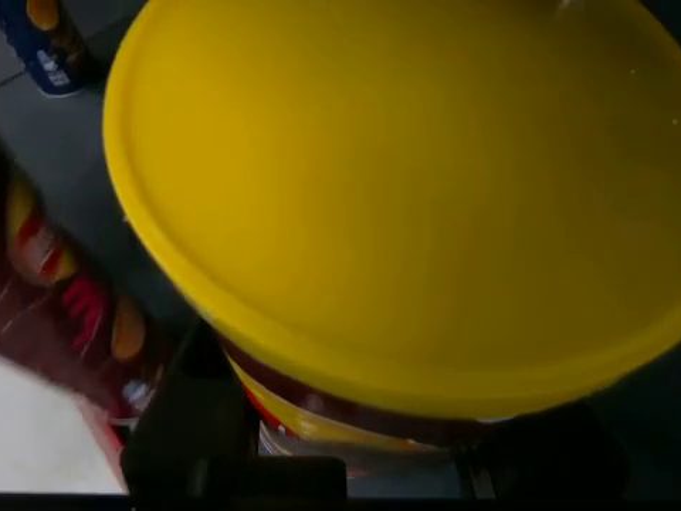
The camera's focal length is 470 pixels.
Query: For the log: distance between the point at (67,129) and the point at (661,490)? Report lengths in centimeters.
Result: approx 53 cm
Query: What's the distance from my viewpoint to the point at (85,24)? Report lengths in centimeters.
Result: Approximately 49 cm.
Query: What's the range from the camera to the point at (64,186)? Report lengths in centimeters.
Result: 39 cm, roughly.
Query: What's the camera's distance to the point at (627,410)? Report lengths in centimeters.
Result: Estimated at 28 cm.
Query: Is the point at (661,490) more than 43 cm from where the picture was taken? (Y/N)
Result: N
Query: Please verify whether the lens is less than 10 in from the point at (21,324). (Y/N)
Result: Y
